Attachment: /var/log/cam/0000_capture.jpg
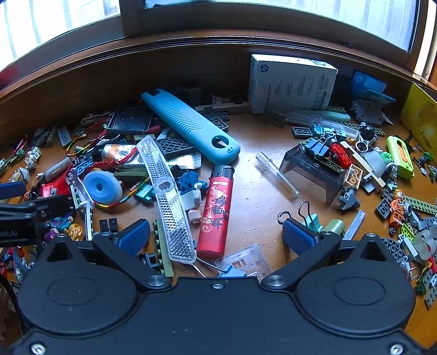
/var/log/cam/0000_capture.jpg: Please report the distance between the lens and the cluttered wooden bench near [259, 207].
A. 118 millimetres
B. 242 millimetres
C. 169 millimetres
C
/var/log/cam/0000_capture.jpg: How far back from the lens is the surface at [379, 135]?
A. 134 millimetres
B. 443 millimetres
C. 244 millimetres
C
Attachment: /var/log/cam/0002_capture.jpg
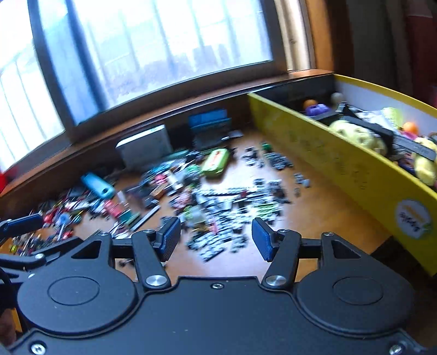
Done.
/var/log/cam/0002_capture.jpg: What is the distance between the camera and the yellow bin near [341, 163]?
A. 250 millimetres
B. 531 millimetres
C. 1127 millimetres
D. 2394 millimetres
A
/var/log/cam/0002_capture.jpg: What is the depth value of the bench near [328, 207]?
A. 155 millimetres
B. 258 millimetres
B
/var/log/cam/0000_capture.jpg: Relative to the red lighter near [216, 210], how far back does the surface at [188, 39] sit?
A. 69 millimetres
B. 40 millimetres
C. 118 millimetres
A
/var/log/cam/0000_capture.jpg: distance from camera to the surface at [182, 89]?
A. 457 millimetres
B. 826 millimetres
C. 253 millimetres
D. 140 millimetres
C
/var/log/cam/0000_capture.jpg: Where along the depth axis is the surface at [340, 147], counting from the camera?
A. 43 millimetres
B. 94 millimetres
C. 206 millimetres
C
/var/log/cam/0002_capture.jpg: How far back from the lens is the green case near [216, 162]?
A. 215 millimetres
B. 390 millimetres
B
